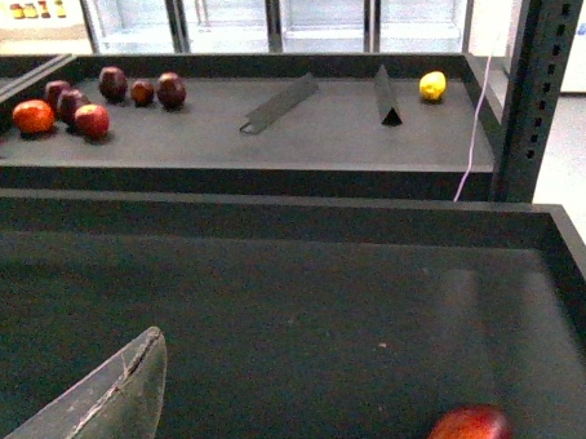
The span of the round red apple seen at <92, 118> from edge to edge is 2.8 inches.
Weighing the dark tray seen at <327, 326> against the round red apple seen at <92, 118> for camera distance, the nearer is the dark tray.
